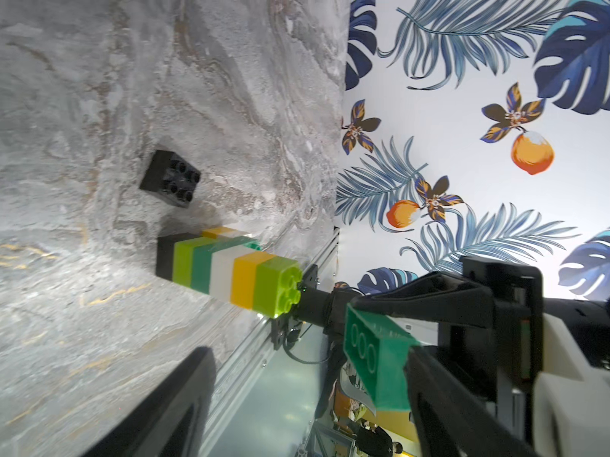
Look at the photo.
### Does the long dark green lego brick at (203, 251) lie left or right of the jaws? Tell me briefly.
I'm going with left.

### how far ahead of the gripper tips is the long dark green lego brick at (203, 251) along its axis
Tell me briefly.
About 0.100 metres along the axis.

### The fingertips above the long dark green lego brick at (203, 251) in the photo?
No.

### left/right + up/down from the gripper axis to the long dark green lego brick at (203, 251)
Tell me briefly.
The gripper should go 0.082 metres left and 0.022 metres down.

